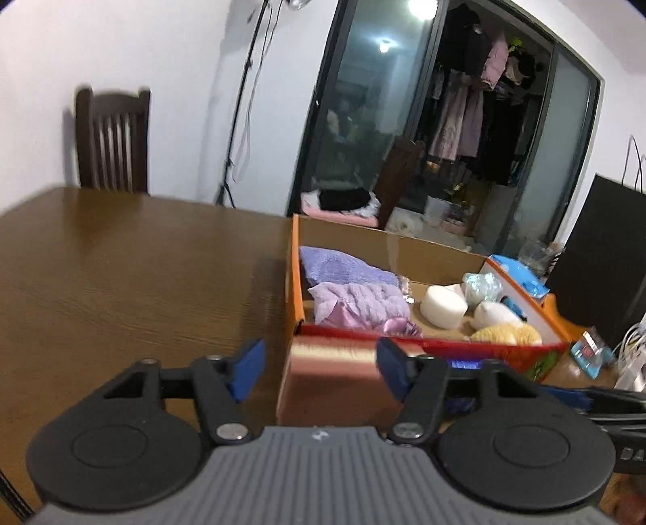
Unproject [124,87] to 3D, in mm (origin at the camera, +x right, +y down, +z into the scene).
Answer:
(-602, -557, 648)

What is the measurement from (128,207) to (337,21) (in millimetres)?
1684

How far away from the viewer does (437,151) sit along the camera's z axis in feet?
9.302

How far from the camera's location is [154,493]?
0.037 m

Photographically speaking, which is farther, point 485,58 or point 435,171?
point 435,171

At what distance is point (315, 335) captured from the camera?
0.199 metres

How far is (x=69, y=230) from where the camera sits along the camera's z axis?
0.344m

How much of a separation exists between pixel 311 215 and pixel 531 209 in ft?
6.045

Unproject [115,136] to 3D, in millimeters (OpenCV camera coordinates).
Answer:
(-580, -376, 641)

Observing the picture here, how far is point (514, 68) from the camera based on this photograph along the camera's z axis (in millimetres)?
1949

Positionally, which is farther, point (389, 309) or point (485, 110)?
point (485, 110)

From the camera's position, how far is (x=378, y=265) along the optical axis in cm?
43.3

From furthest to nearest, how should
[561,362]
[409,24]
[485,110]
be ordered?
[485,110] → [409,24] → [561,362]

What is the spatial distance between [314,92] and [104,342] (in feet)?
5.694

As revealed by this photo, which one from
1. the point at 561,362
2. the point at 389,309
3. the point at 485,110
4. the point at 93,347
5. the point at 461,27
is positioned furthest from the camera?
the point at 485,110

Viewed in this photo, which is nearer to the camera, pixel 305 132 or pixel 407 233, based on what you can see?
pixel 305 132

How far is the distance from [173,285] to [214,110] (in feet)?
5.215

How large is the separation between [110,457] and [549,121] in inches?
105.91

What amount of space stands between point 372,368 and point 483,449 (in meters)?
0.130

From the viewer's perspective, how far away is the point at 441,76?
2.397 m

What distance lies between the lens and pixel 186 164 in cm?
143.1

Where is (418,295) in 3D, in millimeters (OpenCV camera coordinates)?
(140, 37, 420)

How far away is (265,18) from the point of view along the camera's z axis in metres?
1.203
